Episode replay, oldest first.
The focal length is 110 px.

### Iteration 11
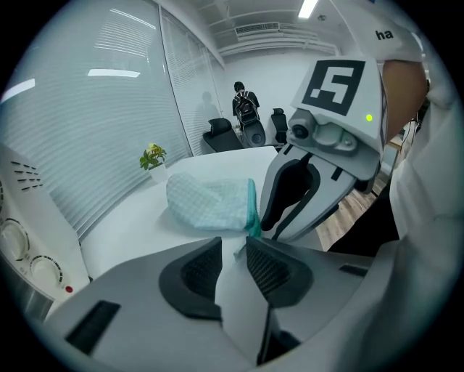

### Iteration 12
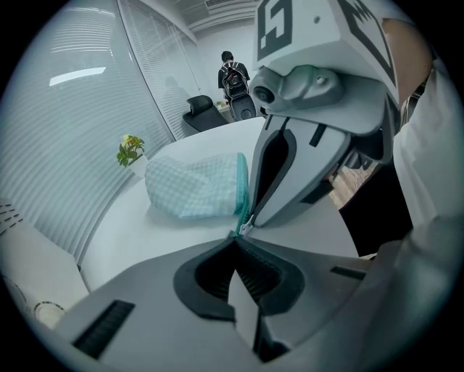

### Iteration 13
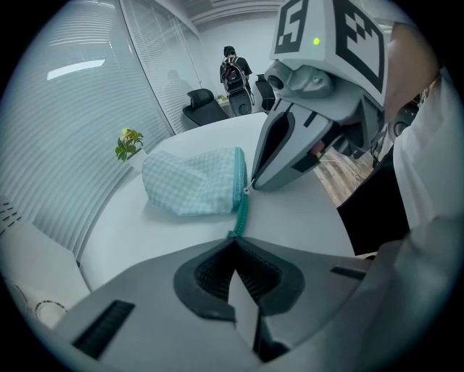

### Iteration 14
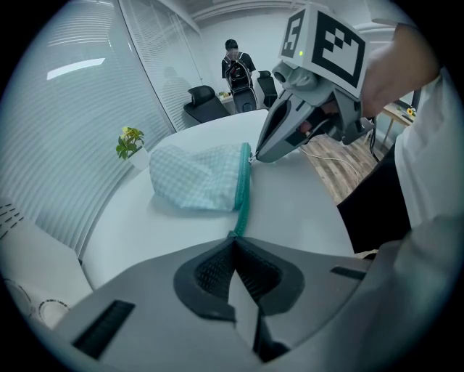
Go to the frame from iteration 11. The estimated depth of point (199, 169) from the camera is 0.437 m.
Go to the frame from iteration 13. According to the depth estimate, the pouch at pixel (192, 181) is 0.169 m from the camera.
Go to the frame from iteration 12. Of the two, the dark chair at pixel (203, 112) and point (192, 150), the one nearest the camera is point (192, 150).
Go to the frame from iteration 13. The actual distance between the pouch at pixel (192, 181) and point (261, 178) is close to 0.108 m.
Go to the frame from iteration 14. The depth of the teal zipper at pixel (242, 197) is 0.133 m.
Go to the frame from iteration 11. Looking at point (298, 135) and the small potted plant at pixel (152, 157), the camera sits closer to point (298, 135).
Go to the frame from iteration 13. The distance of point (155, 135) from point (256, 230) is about 0.759 m.
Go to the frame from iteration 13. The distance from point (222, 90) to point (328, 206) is 2.965 m.
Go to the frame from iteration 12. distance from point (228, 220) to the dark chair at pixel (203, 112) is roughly 1.197 m
